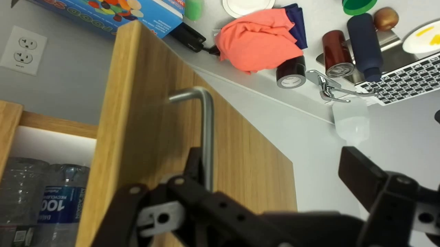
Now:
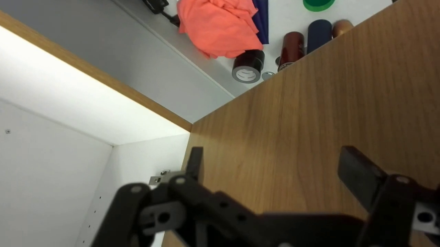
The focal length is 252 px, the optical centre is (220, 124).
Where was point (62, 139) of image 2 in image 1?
hidden
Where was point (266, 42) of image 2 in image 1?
[305, 47]
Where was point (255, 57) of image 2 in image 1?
[297, 62]
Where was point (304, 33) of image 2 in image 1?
[344, 29]
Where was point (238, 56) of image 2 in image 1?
[279, 65]
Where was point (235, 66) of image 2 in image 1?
[279, 76]
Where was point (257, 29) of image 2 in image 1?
[295, 38]
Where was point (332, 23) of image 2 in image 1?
[372, 14]
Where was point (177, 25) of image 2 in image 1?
[217, 55]
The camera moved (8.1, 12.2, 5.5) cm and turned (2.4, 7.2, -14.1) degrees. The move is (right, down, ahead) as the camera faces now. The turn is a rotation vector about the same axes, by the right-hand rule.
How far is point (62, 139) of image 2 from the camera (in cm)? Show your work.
Same point in image 1: hidden, so can't triangulate
Depth by eye ≈ 55.3 cm
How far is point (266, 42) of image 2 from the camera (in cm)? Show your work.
Same point in image 1: (305, 47)
Lens distortion: small
Without the rotation = (305, 47) rotated by (-2.4, -7.2, 14.1) degrees = (285, 79)
Shift in y = 79 - 42 = 37 px
Pixels from centre = 79 - 124 = -45 px
Depth = (focal length · move down - pixels from centre · move ahead) / shift = (252 · 12.2 - (-45) · 5.5) / 37 = (3074.4 - (-247.5)) / 37 = 3321.9 / 37 = 89.8 cm
